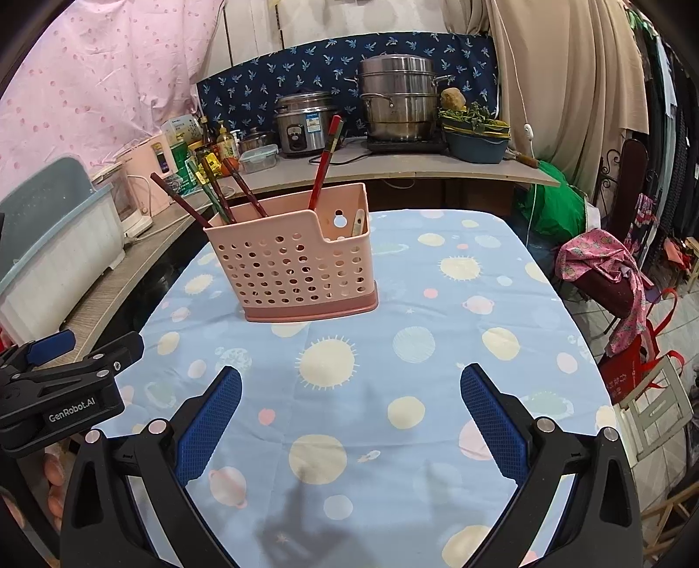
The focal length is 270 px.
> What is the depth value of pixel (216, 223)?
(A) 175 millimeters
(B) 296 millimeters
B
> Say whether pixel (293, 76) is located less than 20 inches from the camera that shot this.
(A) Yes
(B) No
B
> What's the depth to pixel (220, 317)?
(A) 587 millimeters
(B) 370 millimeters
B
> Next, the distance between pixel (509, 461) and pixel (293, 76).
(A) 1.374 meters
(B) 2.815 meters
A
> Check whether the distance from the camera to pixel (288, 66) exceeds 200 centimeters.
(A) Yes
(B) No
B
